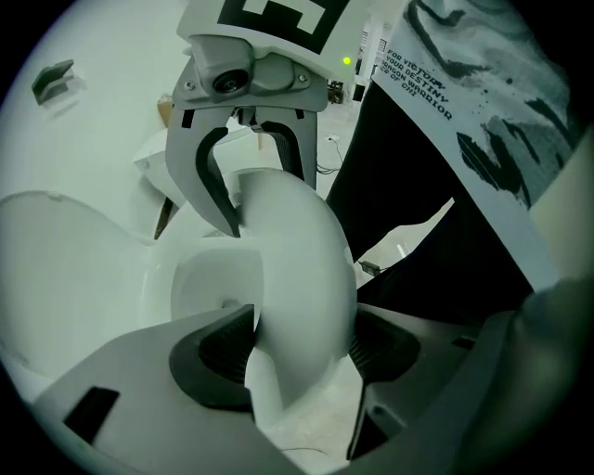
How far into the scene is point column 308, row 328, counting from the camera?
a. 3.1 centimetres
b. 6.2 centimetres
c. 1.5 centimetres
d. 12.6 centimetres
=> b
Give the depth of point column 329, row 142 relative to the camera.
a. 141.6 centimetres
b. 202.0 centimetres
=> a
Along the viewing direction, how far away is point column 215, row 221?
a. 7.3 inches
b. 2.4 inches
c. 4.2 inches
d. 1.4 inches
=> c
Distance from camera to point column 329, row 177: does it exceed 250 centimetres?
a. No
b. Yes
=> a
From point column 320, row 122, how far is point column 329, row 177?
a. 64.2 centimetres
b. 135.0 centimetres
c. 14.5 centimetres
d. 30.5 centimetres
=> b
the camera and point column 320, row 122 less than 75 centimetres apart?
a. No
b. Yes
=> a
